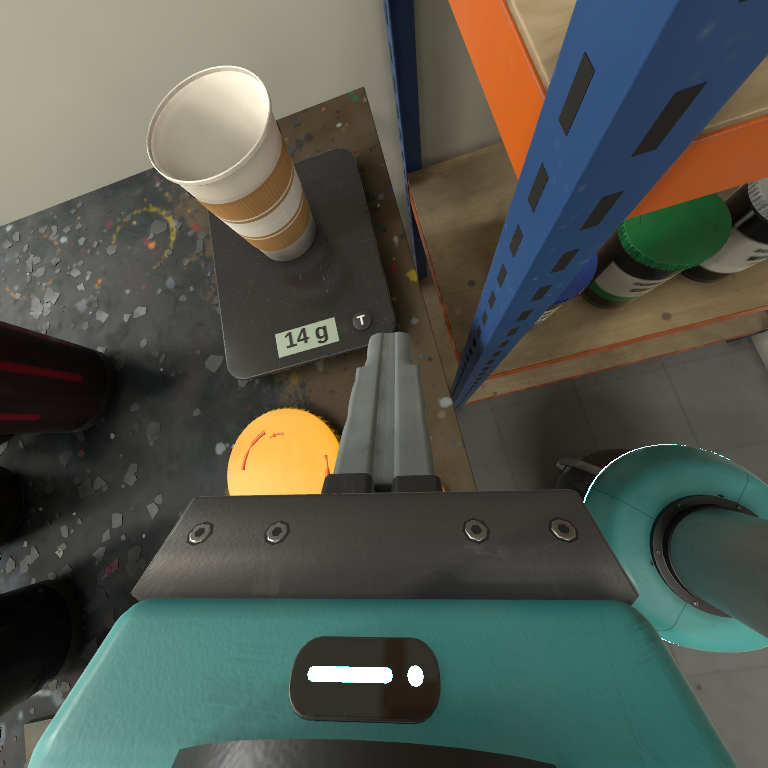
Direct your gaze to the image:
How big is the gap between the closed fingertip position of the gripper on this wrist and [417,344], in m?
0.120

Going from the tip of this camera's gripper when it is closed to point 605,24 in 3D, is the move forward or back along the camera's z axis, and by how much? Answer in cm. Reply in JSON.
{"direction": "back", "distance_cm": 8.4}

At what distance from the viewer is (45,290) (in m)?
0.373

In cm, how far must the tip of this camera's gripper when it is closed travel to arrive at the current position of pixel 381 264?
14.9

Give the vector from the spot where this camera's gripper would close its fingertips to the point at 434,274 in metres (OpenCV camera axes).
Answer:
(0.091, -0.185, 0.401)

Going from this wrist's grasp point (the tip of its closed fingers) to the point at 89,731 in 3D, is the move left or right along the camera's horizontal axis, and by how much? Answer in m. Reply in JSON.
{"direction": "left", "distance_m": 0.039}

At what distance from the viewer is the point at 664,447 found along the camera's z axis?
60.5 cm

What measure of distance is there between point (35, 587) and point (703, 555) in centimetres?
82.9

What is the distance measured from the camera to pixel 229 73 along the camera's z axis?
0.677 feet

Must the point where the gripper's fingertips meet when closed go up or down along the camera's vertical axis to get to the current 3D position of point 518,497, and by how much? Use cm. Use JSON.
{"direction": "down", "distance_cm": 4.3}

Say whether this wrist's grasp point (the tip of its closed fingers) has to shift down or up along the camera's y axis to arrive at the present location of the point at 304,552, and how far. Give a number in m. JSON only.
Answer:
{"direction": "down", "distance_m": 0.050}

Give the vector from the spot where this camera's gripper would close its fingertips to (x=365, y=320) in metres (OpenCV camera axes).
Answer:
(-0.020, -0.037, 0.106)

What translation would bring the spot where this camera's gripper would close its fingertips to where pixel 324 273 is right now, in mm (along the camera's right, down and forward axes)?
(-61, -86, 125)

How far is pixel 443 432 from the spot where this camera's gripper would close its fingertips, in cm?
12.7

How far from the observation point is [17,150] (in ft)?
1.439

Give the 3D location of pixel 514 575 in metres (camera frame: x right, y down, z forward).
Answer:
(0.021, 0.030, 0.048)

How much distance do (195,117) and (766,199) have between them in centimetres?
59.6

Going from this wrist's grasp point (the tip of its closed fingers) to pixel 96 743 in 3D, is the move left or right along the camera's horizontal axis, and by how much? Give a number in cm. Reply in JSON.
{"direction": "left", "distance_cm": 3.7}

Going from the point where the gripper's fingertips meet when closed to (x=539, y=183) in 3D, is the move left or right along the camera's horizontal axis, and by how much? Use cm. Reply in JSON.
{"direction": "right", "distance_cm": 6.5}

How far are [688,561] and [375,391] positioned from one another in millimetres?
672
